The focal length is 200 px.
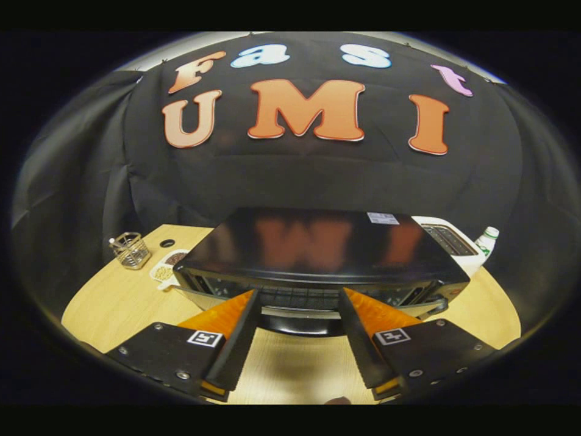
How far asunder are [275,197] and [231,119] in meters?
0.34

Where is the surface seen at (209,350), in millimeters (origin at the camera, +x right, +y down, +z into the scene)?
(-35, 63, 61)

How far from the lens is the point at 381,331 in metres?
0.08

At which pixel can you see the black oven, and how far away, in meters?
[319, 254], 0.239 meters

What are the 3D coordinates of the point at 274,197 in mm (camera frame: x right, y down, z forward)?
(-56, -78, 672)

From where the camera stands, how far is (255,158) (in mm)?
615

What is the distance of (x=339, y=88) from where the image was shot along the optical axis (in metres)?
0.46

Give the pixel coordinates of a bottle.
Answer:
(486,239)

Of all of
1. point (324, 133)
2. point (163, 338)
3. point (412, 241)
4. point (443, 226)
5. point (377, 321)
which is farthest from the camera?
point (324, 133)

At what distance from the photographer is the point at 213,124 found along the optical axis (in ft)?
1.89

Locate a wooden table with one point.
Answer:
(106,303)

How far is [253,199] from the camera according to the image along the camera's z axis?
2.265 feet

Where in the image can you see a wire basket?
(131, 250)

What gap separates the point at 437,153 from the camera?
49.4 cm

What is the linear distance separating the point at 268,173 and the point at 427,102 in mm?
611

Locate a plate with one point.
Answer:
(167, 267)

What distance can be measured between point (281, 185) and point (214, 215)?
1.056 feet

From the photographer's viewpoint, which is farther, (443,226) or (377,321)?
(443,226)

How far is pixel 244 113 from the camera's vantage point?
54.5 cm

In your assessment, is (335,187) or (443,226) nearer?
(443,226)

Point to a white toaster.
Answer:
[453, 243]

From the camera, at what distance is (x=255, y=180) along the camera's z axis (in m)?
0.65

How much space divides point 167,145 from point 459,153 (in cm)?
109.5
